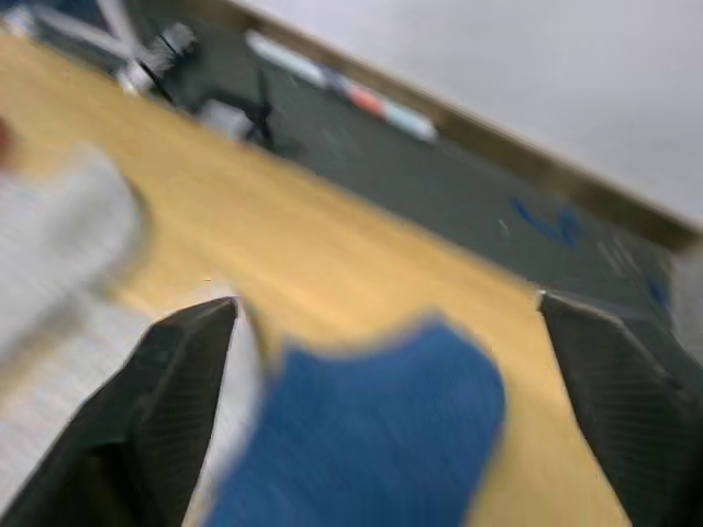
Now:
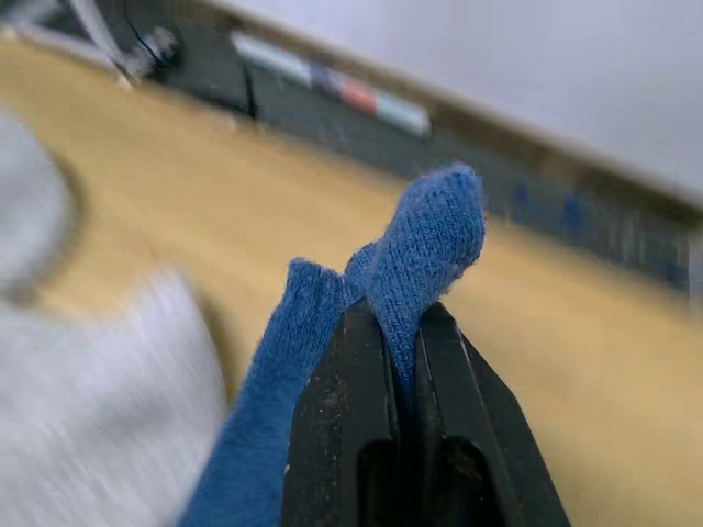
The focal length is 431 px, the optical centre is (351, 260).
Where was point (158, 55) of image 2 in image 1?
[179, 51]
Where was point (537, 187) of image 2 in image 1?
[535, 198]
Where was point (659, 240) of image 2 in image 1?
[647, 255]
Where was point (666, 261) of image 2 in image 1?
[652, 275]
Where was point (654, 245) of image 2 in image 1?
[642, 259]
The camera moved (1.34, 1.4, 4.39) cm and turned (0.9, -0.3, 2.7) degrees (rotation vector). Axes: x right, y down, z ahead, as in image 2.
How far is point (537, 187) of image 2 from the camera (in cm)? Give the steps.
In image 1: (535, 198)
Lens distortion: small
Without the rotation = (535, 198) rotated by (-0.9, 0.3, -2.7) degrees = (534, 196)
Shift in y = 196 − 187 = 9 px, too small to triangulate
Estimated depth ≈ 88.3 cm
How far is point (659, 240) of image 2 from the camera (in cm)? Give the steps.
In image 1: (647, 255)
Lens distortion: small
Without the rotation = (647, 255) rotated by (-0.9, 0.3, -2.7) degrees = (650, 248)
Shift in x = 650 − 659 = -9 px, too small to triangulate
Estimated depth ≈ 84.1 cm
